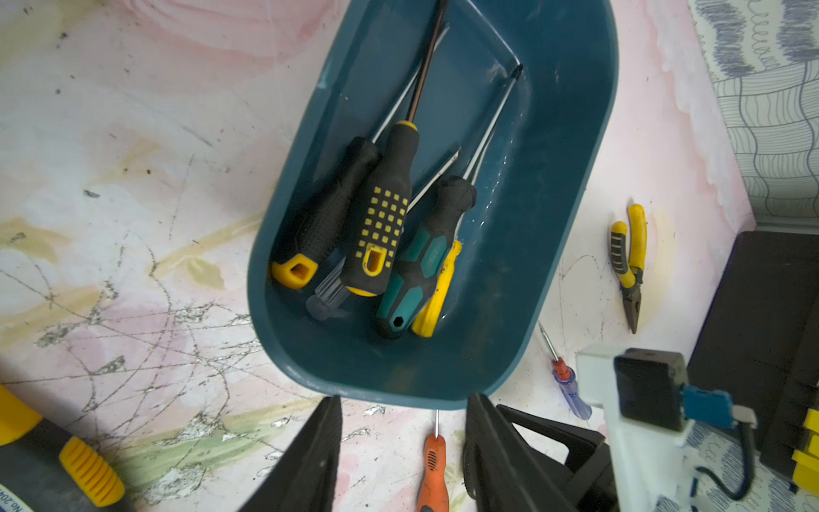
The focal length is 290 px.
If the gripper must avoid moving toward the small blue screwdriver at [564, 374], should it shift right or left in the camera image?
=> Left
From the camera's view, can you rule out the small blue screwdriver at [564, 374] being to the left of the orange-handled screwdriver at [436, 486]?
=> Yes
